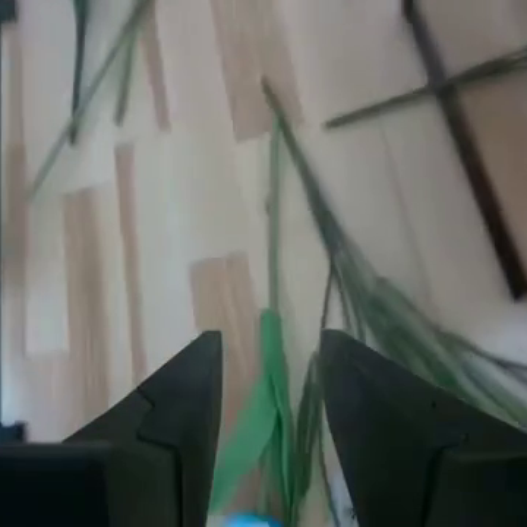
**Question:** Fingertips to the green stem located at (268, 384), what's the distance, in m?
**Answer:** 0.160

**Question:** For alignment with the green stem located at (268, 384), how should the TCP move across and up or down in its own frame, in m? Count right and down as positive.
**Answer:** (0.012, 0.097)

